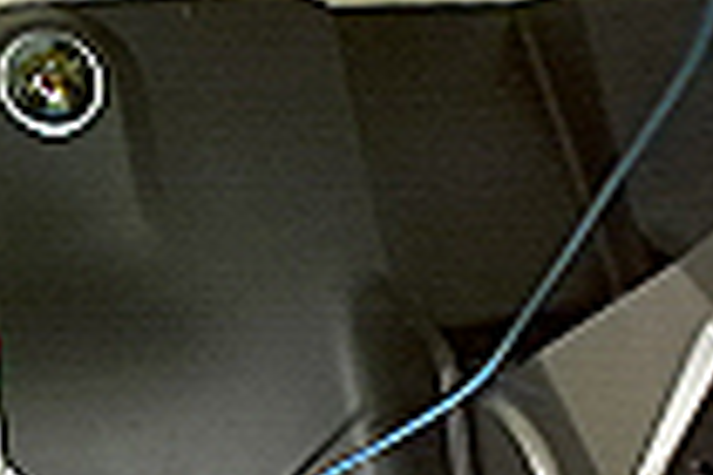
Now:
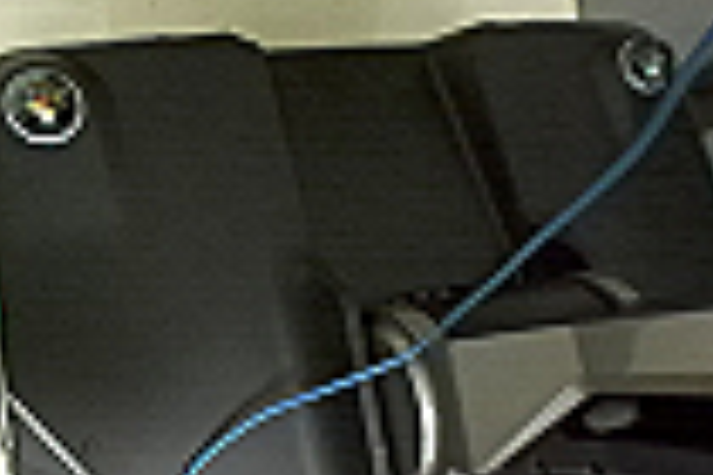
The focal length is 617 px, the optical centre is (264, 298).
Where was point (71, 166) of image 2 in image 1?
[85, 161]
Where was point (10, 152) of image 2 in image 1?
[5, 142]
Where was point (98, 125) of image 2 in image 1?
[120, 106]
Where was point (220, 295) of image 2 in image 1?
[275, 332]
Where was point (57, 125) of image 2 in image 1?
[68, 109]
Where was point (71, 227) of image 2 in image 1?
[86, 242]
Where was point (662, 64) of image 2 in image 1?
out of view
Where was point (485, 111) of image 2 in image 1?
[593, 94]
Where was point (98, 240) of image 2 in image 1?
[120, 260]
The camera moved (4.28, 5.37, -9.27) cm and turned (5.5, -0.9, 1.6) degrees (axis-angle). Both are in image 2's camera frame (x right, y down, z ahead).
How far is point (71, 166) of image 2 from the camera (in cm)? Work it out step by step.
Match in image 1: (85, 161)
Lens distortion: small
Corrected for the turn = (85, 161) rotated by (-5.5, 0.9, -1.6) degrees = (95, 227)
Disparity in y = 227 - 166 = 61 px
Pixels from centre = 227 - 298 = -71 px
Depth = (focal length × move down - pixels from centre × move ahead) / disparity = (617 × 5.37 - (-71) × (-9.27)) / 61 = (3313.29 - 658.17) / 61 = 2655.12 / 61 = 43.5 cm
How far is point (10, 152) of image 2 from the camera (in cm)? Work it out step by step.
Match in image 1: (5, 142)
Lens distortion: small
Corrected for the turn = (5, 142) rotated by (-5.5, 0.9, -1.6) degrees = (18, 211)
Disparity in y = 211 - 152 = 59 px
Pixels from centre = 211 - 298 = -87 px
Depth = (focal length × move down - pixels from centre × move ahead) / disparity = (617 × 5.37 - (-87) × (-9.27)) / 59 = (3313.29 - 806.49) / 59 = 2506.8 / 59 = 42.5 cm
